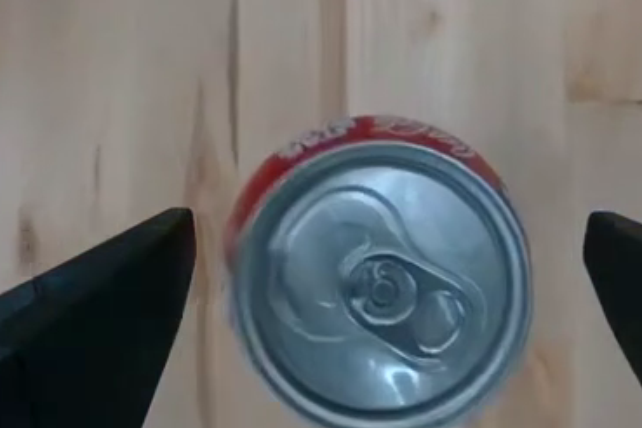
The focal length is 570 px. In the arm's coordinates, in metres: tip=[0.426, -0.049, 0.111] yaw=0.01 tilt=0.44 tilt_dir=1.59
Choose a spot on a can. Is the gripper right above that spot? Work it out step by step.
Can: pixel (376, 251)
Where the gripper would land: (393, 235)
Error right in the image ≈ -0.004 m
Error up in the image ≈ -0.001 m
Image right, in the arm's axes = (cos(yaw), sin(yaw)) = (cos(0.01), sin(0.01)) = (1.000, 0.010)
Image up, in the arm's axes = (-sin(yaw), cos(yaw)) = (-0.010, 1.000)
Move = error right * image right + error up * image up = -0.004 * (1.000, 0.010) + (-0.001) * (-0.010, 1.000) = (-0.004, -0.001) m
Target = tip + move = (0.426, -0.049) + (-0.004, -0.001) = (0.422, -0.050) m
Length of the move = sqrt((-0.004)^2 + (-0.001)^2) = 0.004 m
Lined up (within 0.02 m)? 0.004 < 0.02, so yes
